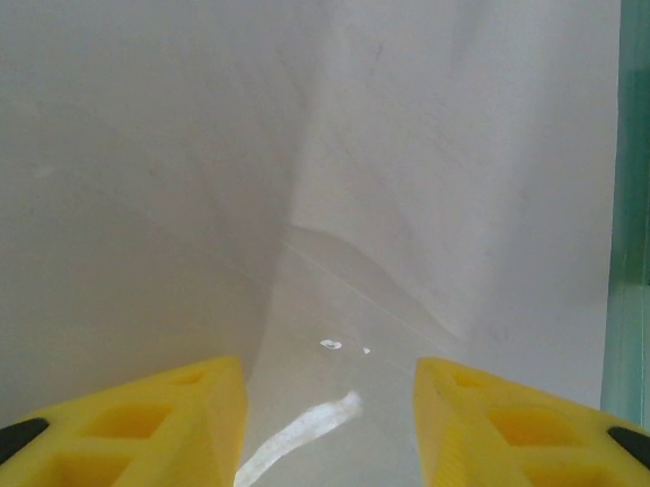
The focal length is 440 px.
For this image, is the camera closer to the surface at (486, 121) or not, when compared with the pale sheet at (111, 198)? no
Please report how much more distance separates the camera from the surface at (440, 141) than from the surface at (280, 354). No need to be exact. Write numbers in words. two centimetres
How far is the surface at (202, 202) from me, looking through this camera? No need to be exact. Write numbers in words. eight centimetres
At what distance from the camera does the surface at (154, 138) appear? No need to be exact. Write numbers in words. eight centimetres
